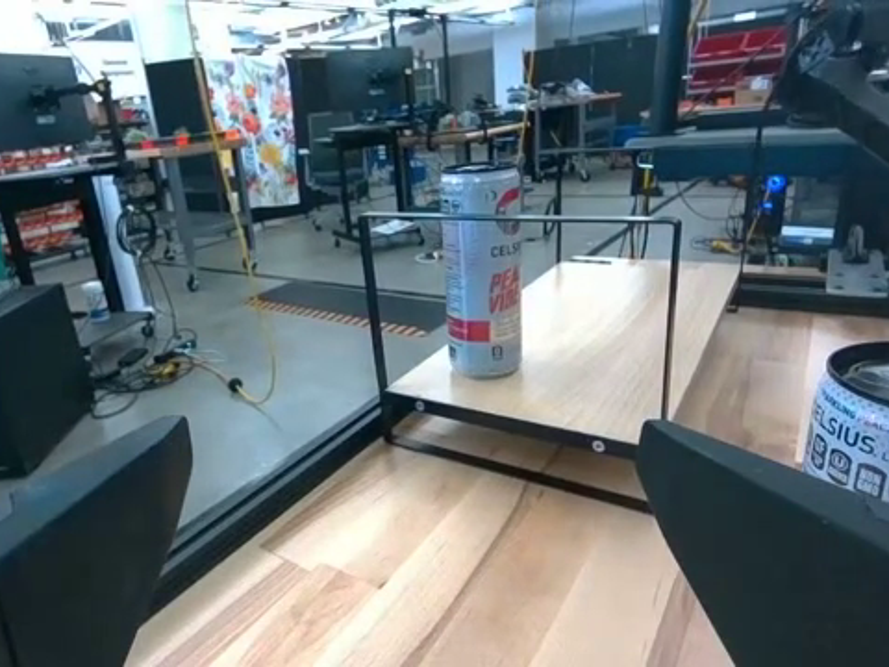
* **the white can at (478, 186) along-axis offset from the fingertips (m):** 0.32
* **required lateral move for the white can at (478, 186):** right
